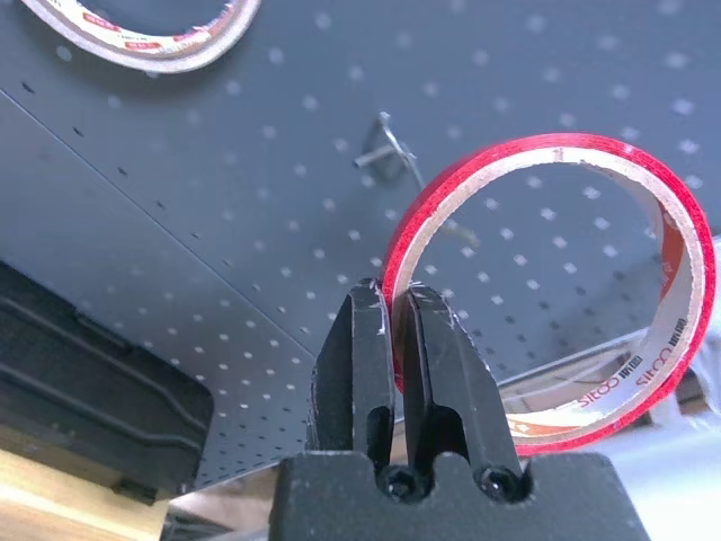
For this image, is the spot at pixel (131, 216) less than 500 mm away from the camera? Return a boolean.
true

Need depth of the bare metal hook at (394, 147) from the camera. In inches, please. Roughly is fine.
9 in

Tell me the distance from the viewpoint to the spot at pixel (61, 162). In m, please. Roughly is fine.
0.22 m

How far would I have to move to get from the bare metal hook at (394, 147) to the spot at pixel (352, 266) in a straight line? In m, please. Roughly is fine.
0.08 m

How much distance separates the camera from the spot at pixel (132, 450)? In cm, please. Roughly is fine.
27 cm

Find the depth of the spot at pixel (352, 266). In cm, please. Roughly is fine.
27 cm

